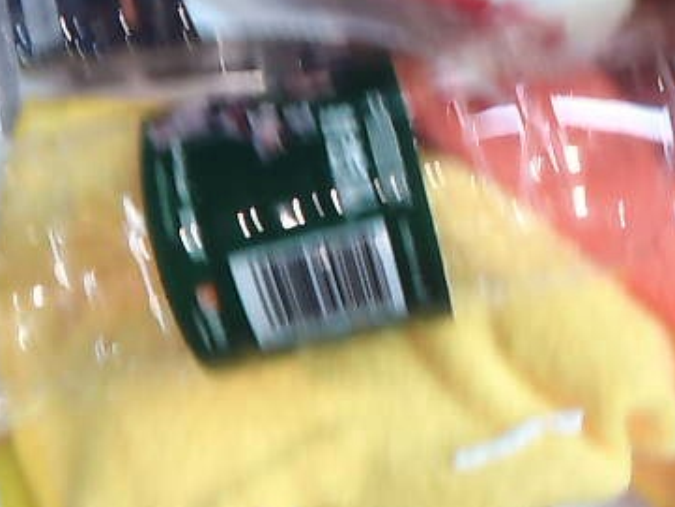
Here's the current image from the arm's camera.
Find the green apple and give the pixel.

not found

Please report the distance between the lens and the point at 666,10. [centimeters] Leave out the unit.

20.8

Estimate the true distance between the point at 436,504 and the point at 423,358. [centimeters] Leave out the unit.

3.4

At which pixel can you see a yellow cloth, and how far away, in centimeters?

356,427, 20.9 cm

